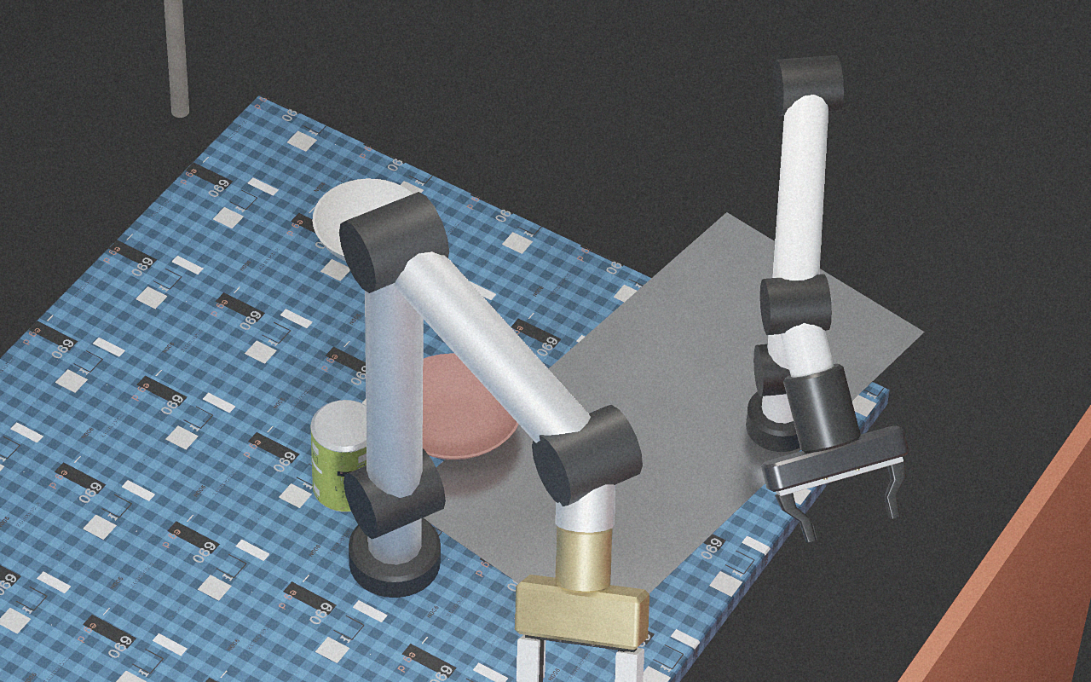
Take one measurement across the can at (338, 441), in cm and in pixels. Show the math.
Real size ~ 12.4 cm
Edge pixels: (338, 401), (338, 511)
Size in pixels = 511 - 401 = 110 px
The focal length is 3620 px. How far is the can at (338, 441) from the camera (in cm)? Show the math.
Distance from the camera = focal length * real size / size in pixels = 3620 * 12.4 / 110 = 408.1 cm
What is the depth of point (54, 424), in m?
4.035
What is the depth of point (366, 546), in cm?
388.7
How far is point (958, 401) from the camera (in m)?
5.316
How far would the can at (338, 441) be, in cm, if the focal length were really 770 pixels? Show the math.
Distance from the camera = focal length * real size / size in pixels = 770 * 12.4 / 110 = 86.8 cm
